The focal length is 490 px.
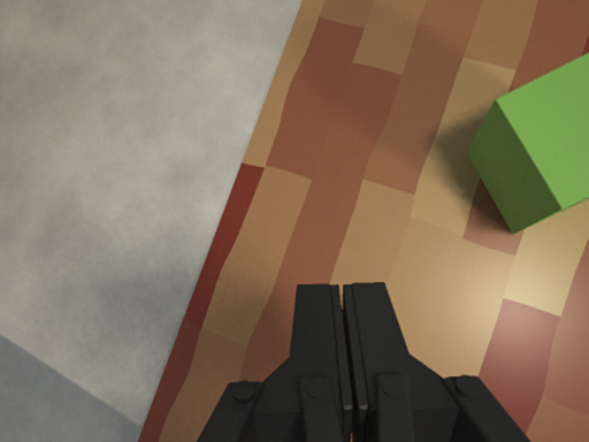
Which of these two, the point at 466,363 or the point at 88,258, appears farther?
the point at 88,258

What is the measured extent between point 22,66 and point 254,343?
25.6cm

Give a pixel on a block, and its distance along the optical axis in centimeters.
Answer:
(537, 146), 20.1 centimeters

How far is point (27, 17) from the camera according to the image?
355 millimetres

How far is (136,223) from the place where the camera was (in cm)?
31.4

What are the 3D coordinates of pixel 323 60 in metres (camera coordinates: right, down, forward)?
(0.018, -0.100, 0.307)

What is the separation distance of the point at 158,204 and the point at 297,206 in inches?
3.55

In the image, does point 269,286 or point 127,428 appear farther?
point 127,428

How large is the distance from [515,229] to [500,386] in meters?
0.083

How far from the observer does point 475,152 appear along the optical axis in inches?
10.45

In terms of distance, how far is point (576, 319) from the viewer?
25.8 centimetres

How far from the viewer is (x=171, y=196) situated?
1.024 ft

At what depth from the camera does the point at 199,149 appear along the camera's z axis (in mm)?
314

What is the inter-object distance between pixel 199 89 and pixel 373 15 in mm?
119

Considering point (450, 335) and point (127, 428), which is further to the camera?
point (127, 428)

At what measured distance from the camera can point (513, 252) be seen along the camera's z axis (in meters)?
0.269

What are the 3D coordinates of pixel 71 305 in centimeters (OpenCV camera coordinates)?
(-14.1, 5.4, 31.3)

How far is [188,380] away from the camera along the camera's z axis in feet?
0.953
